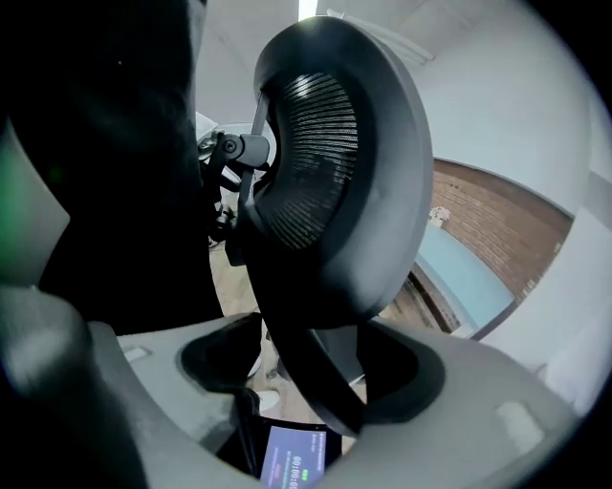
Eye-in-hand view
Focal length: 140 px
Q1. What's the spatial distance between the point at [220, 258] and the point at [249, 123] in m?
A1. That's roughly 5.23 metres.

Q2. Tell me the distance between the camera and the point at [427, 323]. Give it in m.
A2. 1.12 metres, roughly.

Q3. Checking: how far is the point at [220, 258] from my camera right now in m?
A3. Around 1.59 metres.

Q4. Depth of the point at [249, 123] from the viewer in m?
A4. It's roughly 4.09 metres from the lens.

Q5. i need the depth for the point at [231, 283]
Give it in m.
A5. I'd estimate 1.32 metres.

Q6. Does the camera see the point at [233, 306] at a greater distance than the point at [233, 182]?
A6. yes

Q7. Compute the depth of the point at [218, 270] in camera coordinates. Give it in m.
A7. I'd say 1.43 metres.

